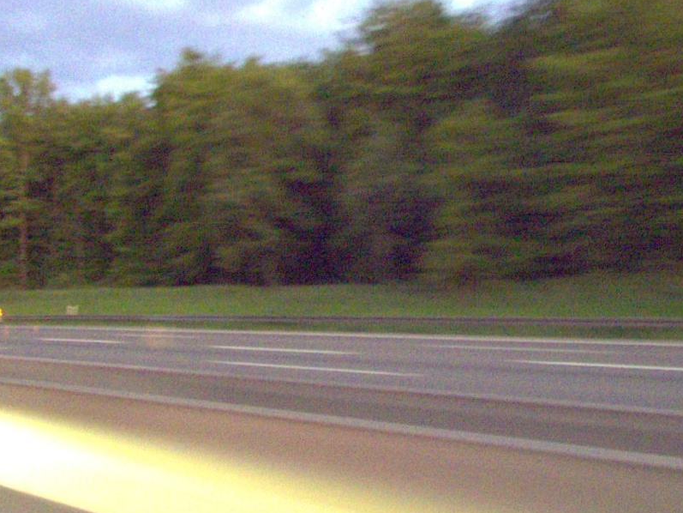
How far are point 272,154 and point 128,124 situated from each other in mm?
31315

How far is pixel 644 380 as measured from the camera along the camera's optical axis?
14.3 meters

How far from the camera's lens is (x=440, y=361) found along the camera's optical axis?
1969cm

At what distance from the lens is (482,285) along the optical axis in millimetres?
40819

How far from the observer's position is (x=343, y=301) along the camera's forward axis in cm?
4635

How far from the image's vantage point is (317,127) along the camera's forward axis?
53471 mm

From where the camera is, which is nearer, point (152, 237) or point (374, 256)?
point (374, 256)

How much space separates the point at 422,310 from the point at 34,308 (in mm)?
40601

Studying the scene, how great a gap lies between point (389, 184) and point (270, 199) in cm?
962

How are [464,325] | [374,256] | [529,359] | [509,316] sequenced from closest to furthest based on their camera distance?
[529,359], [509,316], [464,325], [374,256]

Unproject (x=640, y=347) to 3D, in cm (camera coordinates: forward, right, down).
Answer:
(2281, 824, 244)

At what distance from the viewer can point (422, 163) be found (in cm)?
5120

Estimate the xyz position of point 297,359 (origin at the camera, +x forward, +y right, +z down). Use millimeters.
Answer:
(21486, -1055, 2491)

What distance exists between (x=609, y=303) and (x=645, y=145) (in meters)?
7.33

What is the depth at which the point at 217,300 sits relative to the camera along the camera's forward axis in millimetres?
55897

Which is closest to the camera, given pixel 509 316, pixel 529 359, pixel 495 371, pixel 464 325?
pixel 495 371

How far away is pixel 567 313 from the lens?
34952 millimetres

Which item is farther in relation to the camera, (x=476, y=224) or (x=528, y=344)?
(x=476, y=224)

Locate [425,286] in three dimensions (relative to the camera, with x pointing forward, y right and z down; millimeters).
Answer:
(44160, 4423, 1497)

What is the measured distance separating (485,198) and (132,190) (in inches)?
1636

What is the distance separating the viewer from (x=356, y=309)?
146 feet

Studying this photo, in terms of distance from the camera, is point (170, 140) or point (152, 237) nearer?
point (170, 140)

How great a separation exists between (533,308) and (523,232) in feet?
36.6
